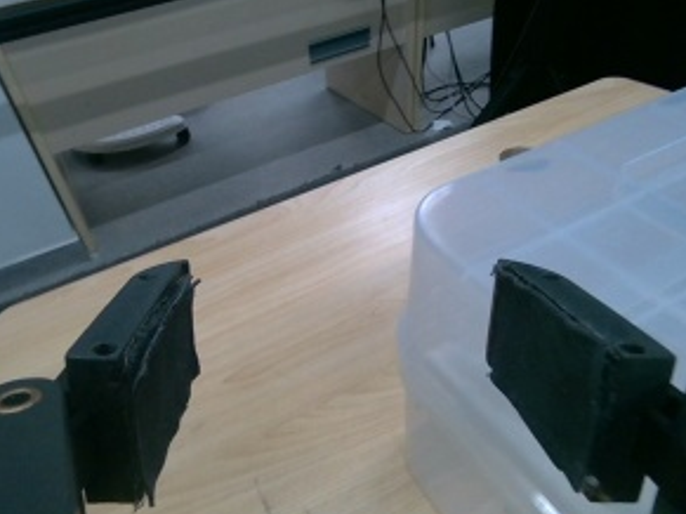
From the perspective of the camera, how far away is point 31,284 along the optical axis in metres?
1.36

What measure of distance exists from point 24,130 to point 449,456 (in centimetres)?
132.4

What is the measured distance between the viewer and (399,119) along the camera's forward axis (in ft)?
6.22

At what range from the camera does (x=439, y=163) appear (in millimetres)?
577

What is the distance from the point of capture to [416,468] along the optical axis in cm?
30.1

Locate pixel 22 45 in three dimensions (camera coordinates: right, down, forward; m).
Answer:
(-0.743, -0.491, 1.118)

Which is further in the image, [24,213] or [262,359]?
[24,213]

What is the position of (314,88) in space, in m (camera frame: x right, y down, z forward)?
(-0.130, -0.740, 2.255)

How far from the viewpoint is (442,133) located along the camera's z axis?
1876 millimetres

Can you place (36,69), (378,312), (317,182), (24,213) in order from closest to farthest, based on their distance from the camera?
(378,312), (36,69), (24,213), (317,182)

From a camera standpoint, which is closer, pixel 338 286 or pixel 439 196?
pixel 439 196

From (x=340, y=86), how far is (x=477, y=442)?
2095 millimetres

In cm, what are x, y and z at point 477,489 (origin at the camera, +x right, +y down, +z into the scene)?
(6.1, 10.7, 24.0)

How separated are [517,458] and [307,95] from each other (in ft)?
7.08

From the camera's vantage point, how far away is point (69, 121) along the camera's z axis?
125.6 cm

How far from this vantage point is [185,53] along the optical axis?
4.367ft

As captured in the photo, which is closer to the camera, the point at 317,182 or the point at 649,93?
the point at 649,93

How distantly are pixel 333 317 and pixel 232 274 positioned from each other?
0.352ft

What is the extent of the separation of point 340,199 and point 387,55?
1369 millimetres

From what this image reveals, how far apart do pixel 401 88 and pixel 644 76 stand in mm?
731

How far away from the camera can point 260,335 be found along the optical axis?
0.40 m

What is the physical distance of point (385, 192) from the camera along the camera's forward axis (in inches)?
21.28

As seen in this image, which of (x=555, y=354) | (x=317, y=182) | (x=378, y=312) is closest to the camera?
(x=555, y=354)
